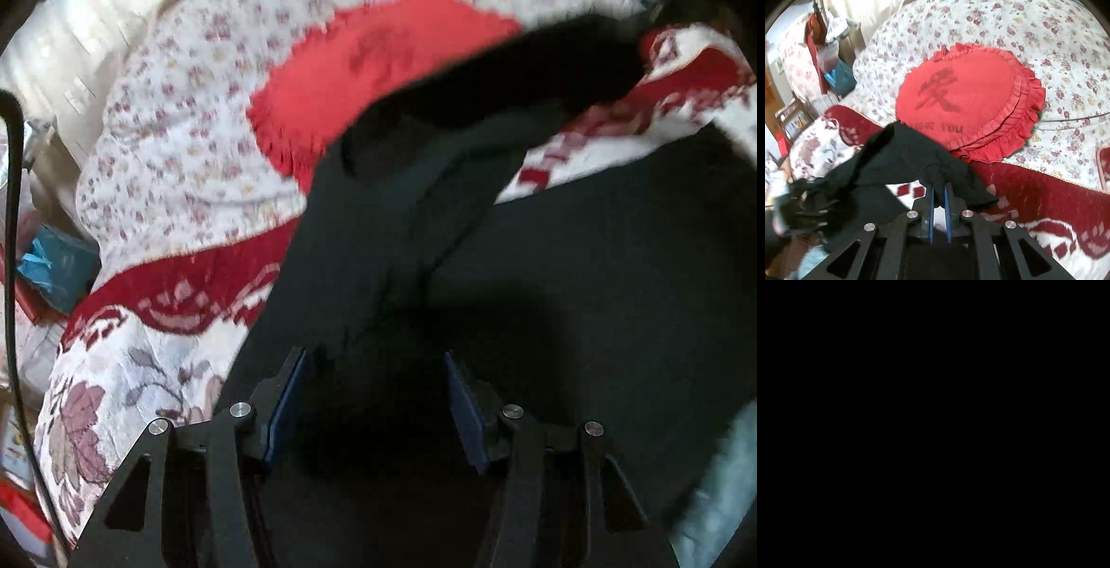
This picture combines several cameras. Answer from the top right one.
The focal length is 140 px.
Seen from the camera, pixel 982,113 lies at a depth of 10.3 inches.
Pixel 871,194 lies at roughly 9.5 inches from the camera.
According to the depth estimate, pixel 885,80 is 22.4 inches from the camera.
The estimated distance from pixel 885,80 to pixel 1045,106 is 24.8 inches.
